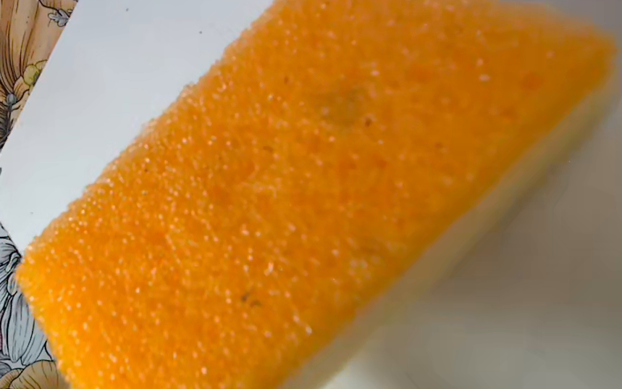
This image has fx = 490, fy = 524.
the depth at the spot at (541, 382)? Its depth is about 104 millimetres.
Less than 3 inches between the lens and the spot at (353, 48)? Nope
